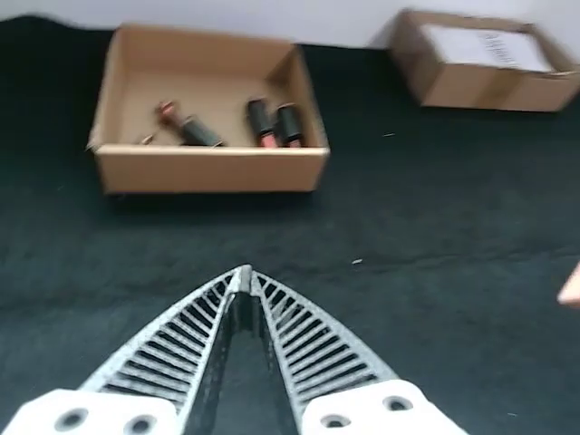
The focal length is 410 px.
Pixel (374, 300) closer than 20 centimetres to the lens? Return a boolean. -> False
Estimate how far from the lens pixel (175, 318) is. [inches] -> That's 4.0 inches.
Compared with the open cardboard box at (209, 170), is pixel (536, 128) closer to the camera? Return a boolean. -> False
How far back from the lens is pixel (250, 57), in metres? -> The camera is 0.371 metres from pixel (250, 57).
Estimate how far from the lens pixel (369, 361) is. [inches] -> Maybe 3.5 inches.
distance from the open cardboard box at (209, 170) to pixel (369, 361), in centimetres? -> My estimate is 20.7 centimetres.
